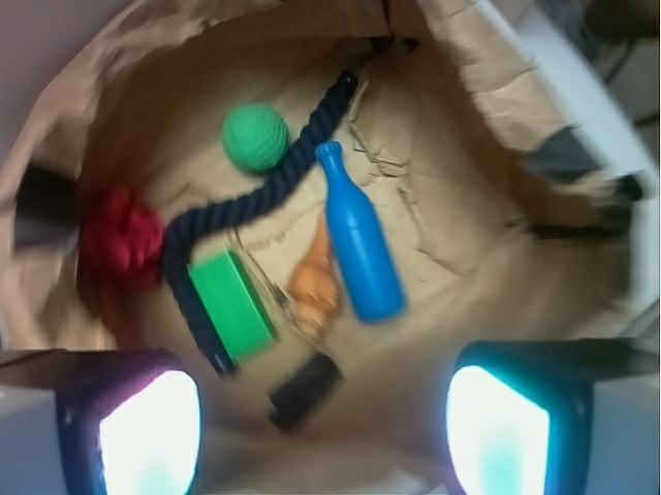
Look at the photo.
- Please identify which of point (523,62) and point (247,218) is nearest the camera.
- point (523,62)
- The green sponge block at pixel (233,306) closer than 40 cm to the lens?
- yes
- camera to the shell at pixel (316,281) distance pls
Round it.
- 20 cm
